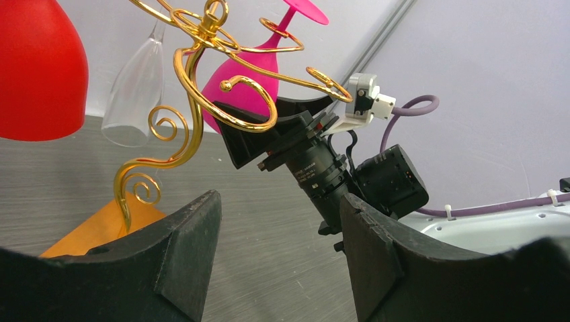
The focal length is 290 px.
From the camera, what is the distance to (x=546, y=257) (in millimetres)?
36

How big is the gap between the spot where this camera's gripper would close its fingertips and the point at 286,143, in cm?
15.9

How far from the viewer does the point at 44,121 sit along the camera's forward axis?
0.756 ft

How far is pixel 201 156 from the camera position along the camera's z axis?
0.653 meters

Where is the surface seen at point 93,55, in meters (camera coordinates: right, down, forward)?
(-0.339, -0.191, 0.510)

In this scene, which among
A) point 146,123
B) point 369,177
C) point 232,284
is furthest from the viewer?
point 232,284

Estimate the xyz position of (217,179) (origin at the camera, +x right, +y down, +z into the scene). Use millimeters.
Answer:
(-143, 35, 619)

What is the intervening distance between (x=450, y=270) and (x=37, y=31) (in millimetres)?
272

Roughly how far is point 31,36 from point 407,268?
26.6cm

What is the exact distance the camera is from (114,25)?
0.496m

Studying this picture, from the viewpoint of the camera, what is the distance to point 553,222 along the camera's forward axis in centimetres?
27.3

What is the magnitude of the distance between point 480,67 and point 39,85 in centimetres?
83.2

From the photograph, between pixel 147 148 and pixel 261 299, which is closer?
pixel 261 299

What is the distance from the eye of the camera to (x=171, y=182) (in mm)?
537

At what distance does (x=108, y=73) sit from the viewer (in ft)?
1.787

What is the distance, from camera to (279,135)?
0.303 metres

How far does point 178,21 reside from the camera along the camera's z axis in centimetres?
20.6

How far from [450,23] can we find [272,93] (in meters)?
0.665

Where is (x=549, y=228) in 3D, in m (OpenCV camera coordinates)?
(0.253, 0.063, 0.274)

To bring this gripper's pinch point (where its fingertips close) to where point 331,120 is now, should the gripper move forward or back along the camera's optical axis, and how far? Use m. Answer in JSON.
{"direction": "forward", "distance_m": 0.153}

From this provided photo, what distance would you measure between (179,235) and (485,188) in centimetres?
77.7

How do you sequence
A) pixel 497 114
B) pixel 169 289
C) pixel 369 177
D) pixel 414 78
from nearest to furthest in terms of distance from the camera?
pixel 169 289
pixel 369 177
pixel 497 114
pixel 414 78

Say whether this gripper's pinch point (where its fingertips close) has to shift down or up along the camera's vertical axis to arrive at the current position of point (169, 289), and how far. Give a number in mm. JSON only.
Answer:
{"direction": "down", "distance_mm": 18}

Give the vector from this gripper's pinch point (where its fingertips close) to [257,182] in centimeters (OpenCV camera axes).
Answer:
(-6.2, 2.9, 55.0)

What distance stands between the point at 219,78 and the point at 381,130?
2.101ft

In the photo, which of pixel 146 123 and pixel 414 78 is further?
pixel 414 78

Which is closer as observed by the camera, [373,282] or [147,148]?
[373,282]
